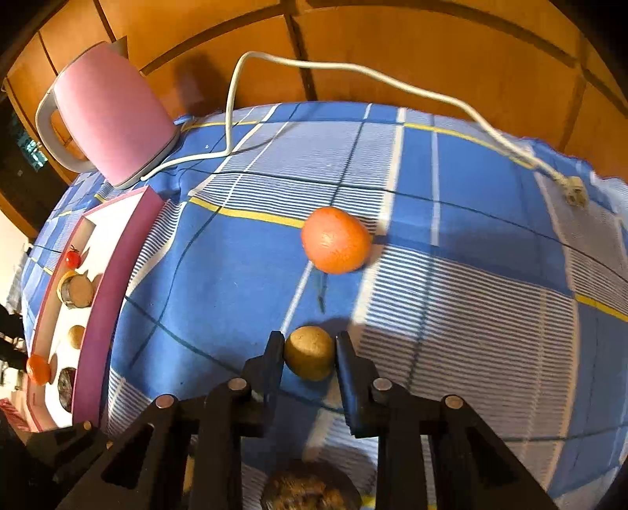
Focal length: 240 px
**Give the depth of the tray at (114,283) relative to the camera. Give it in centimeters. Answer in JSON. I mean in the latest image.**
{"value_cm": 15.3}

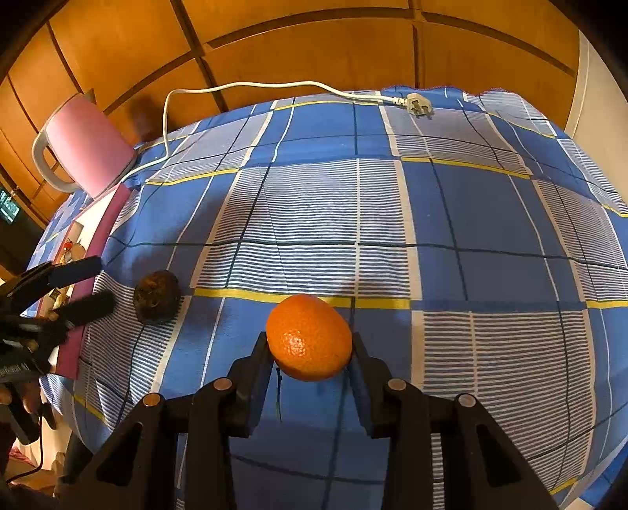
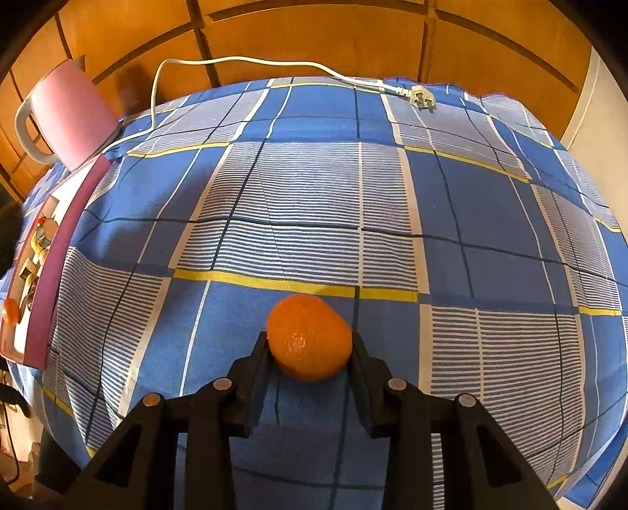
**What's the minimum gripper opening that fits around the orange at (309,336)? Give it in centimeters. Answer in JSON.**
{"value_cm": 4.0}

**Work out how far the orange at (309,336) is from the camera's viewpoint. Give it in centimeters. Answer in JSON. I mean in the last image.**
{"value_cm": 9.4}

